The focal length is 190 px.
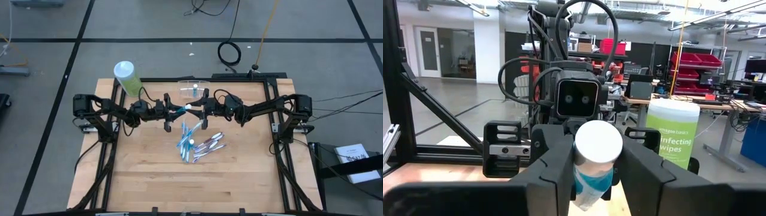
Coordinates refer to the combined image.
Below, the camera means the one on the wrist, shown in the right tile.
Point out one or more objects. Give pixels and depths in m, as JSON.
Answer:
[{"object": "white cap", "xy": [598, 143], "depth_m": 0.092}]

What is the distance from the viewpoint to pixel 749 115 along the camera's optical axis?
246.1 cm

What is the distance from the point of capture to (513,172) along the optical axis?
200 mm

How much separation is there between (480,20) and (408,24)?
165.7 cm

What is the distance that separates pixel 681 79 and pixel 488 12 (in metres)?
4.905

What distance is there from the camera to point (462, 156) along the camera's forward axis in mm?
524

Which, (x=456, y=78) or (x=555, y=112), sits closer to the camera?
(x=555, y=112)

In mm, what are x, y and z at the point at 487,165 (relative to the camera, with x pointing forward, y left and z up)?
(192, 87, -56)

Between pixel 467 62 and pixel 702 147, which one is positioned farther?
pixel 467 62

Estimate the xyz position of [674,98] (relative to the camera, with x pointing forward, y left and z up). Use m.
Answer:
(2.253, -1.161, 0.118)

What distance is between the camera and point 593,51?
6.829 ft

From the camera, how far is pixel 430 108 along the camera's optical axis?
18.89 inches

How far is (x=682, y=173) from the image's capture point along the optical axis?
0.063 meters

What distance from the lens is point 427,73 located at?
4.979 meters

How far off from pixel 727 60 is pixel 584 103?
593.3 cm

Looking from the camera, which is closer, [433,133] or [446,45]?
[433,133]

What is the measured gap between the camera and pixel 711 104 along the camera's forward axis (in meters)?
2.126

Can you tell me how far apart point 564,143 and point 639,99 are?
6.844 feet
